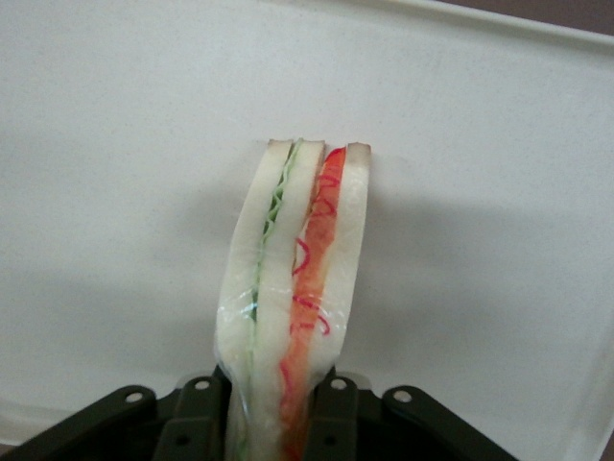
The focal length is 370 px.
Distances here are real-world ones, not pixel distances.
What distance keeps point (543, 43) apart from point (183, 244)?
7.81 inches

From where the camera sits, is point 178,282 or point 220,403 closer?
point 220,403

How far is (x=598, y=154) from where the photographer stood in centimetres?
18.2

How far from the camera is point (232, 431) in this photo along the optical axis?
0.370 ft

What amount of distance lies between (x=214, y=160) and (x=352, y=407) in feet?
0.430

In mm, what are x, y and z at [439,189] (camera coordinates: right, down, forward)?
(66, -23, 187)

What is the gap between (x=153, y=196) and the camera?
0.619 feet

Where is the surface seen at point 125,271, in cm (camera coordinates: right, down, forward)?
(-9.9, 1.9, 19.9)

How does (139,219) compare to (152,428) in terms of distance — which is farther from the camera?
(139,219)

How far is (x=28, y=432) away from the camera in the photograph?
223 mm

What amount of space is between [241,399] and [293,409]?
1.6 cm

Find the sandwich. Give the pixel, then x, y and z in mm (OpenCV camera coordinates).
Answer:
(294, 287), at (-5, 17, 123)

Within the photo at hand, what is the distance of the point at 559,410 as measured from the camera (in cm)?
22.1

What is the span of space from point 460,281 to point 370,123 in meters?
0.097

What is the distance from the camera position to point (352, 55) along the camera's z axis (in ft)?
0.564

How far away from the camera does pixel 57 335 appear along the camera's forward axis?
0.209 m

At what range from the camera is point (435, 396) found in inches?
8.61

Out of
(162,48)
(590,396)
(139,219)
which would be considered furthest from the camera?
(590,396)
